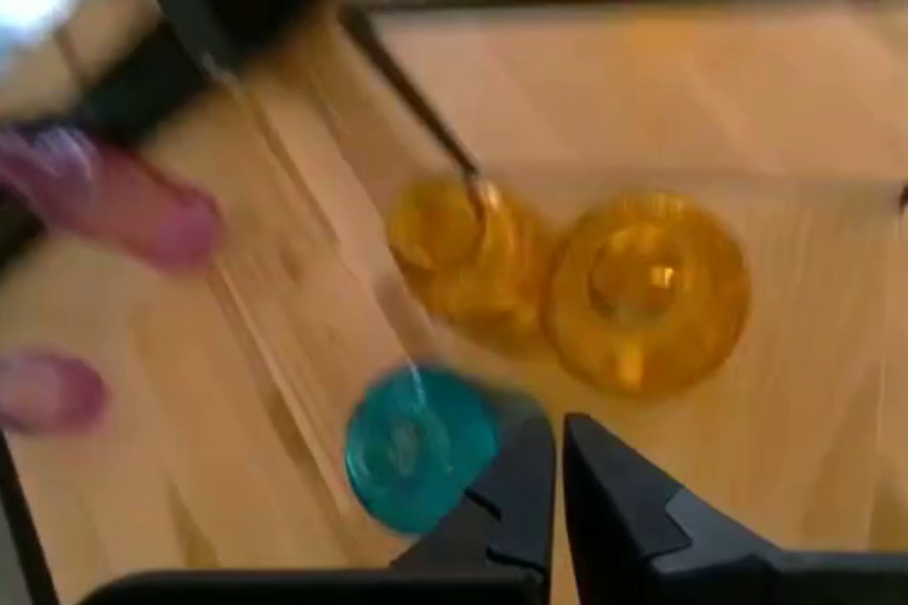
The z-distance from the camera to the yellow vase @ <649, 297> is 18.8 cm.
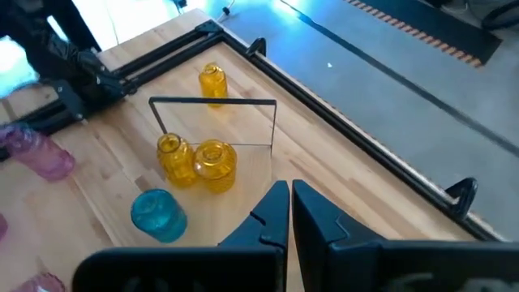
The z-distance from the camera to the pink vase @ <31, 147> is 45.8 cm.
